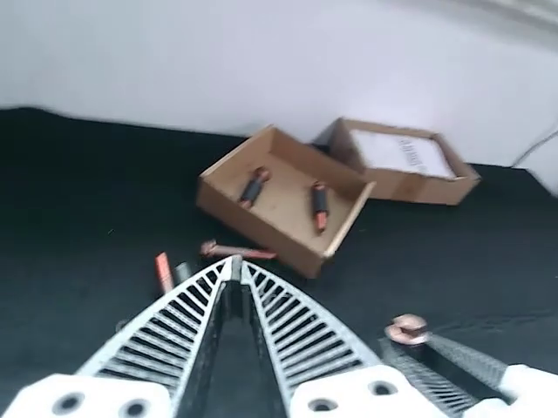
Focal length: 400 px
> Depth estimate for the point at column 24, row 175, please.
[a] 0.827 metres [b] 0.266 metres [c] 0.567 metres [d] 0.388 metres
[d] 0.388 metres
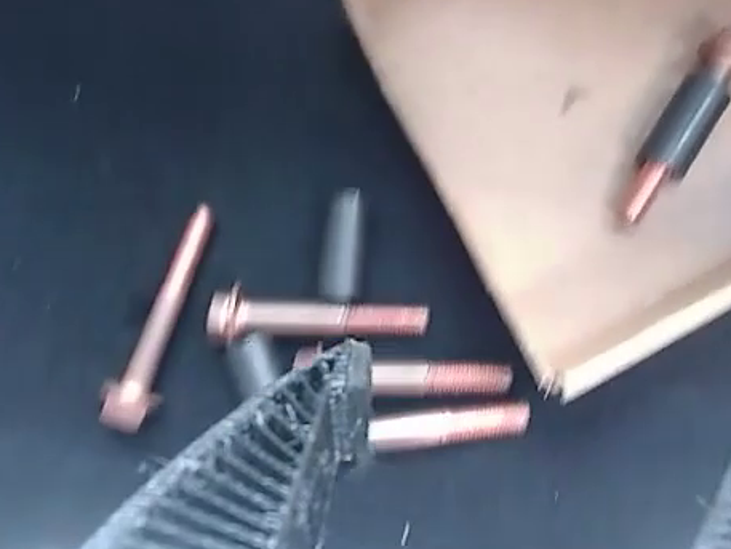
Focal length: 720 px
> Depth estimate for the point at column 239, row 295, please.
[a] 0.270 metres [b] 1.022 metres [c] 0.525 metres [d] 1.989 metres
[a] 0.270 metres
